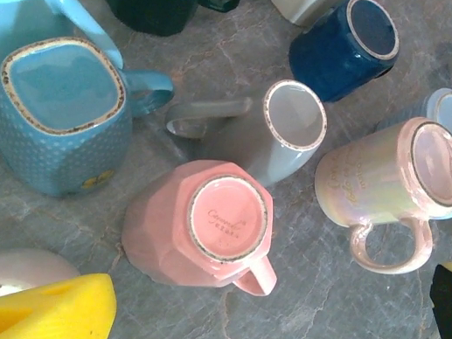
If I exchange the positions of the light blue mug near (64, 107) and the pink mug near (198, 227), which way does the light blue mug near (64, 107) travel in this photo, left or right?
=> right
A box must be placed so both the pink mug near (198, 227) and the light blue mug near (64, 107) are to its left in the image. Which one should it sit just beside, the light blue mug near (64, 107) or the pink mug near (198, 227)?
=> the pink mug
Zoomed in at the top of this image and scrolling down, which of the light blue mug near (64, 107) or the pink mug near (198, 227) comes into view first?
=> the light blue mug
